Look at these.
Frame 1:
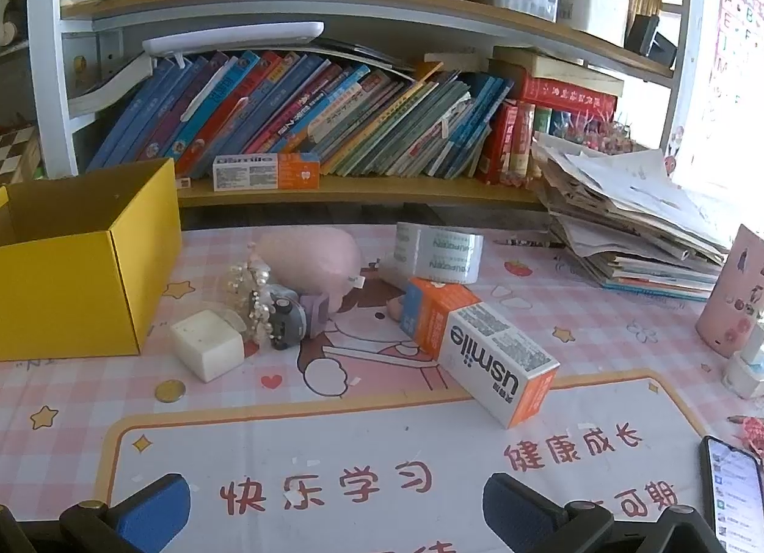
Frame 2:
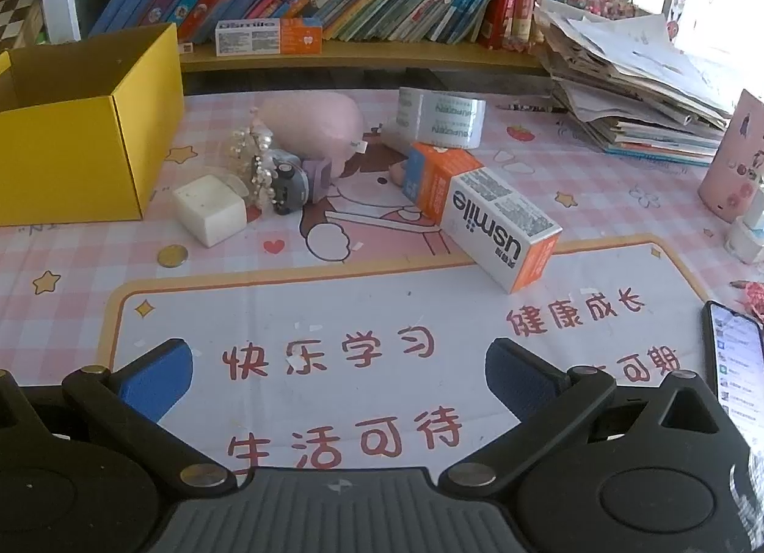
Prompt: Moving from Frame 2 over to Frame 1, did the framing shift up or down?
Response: up

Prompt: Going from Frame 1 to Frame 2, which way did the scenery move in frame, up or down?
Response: up

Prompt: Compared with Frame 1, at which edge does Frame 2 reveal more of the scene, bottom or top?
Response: bottom

